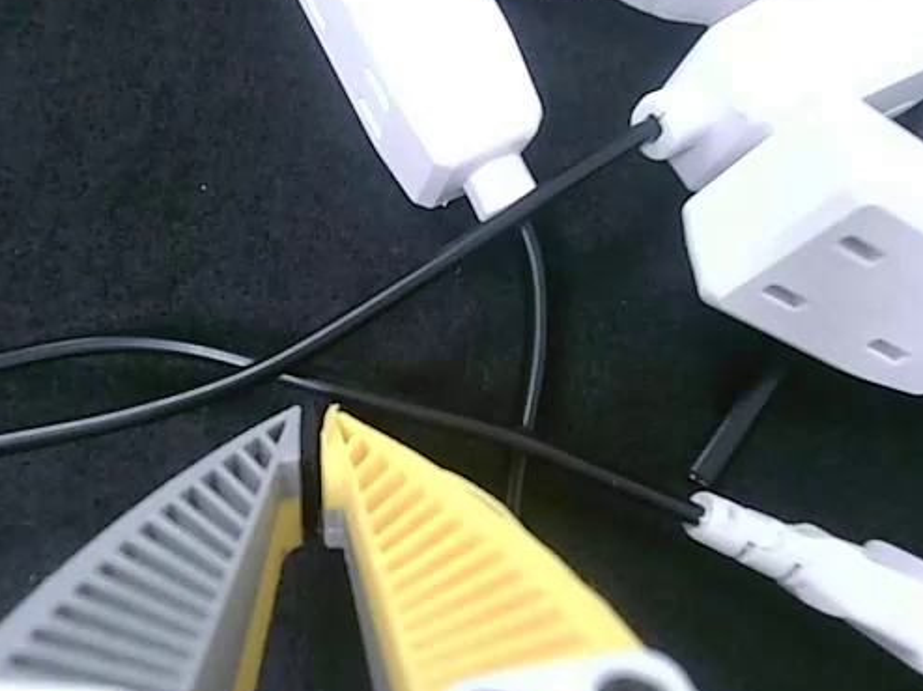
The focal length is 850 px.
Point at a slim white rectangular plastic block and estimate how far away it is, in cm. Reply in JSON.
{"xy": [404, 15], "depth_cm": 12.6}
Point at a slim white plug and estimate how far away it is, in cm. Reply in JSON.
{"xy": [907, 604], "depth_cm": 12.1}
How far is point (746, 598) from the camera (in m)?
0.140
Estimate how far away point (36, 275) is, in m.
0.145
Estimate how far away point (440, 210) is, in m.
0.149
